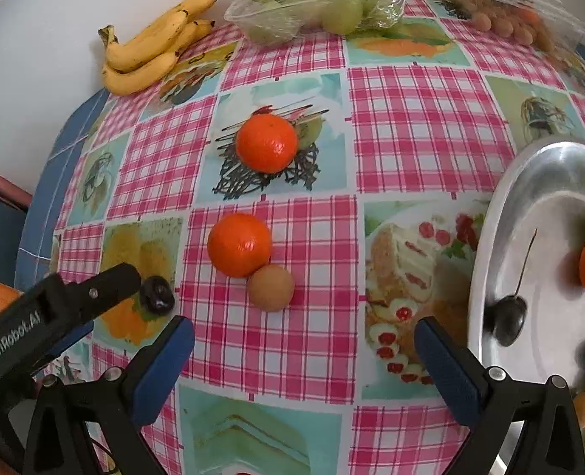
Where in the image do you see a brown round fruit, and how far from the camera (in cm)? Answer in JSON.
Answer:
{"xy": [271, 288], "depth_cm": 13.2}

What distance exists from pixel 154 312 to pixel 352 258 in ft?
0.444

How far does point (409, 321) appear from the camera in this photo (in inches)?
4.89

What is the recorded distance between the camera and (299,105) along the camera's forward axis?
0.187 metres

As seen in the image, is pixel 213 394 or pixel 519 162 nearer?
pixel 519 162

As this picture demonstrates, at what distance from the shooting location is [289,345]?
0.457 feet

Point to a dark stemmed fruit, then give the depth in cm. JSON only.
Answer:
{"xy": [510, 319], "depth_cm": 8.9}

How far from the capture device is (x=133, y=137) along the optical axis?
9.81 inches

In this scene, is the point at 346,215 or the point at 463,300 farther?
the point at 346,215

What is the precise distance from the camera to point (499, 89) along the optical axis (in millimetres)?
140

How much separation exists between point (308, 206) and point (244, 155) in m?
0.052

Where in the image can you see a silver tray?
(559, 169)

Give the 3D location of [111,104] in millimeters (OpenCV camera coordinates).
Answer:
(-316, -232, 327)

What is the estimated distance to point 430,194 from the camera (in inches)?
5.48

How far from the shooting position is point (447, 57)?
16.2cm

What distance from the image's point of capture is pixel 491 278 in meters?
0.106

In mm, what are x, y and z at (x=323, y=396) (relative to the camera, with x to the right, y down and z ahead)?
(17, 88, 125)

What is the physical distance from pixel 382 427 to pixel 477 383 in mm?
82

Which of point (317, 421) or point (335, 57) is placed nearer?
point (317, 421)

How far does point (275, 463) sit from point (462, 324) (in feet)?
0.459
